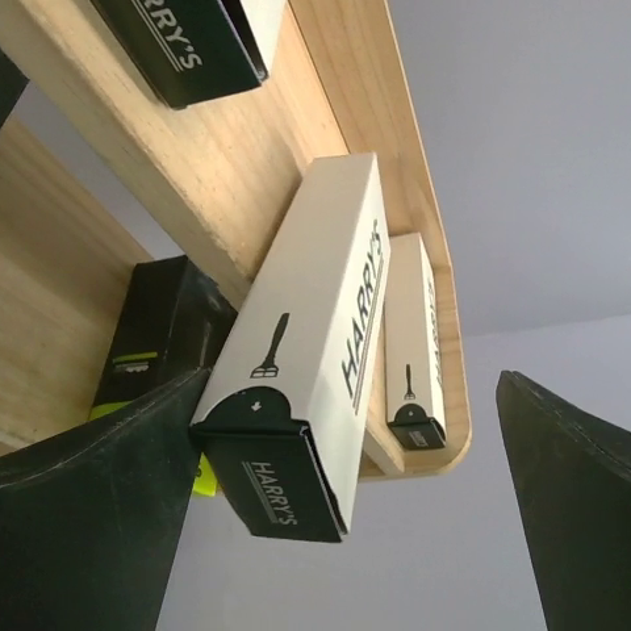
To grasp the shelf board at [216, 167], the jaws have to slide left.
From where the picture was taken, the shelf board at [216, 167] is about 6.8 in away.
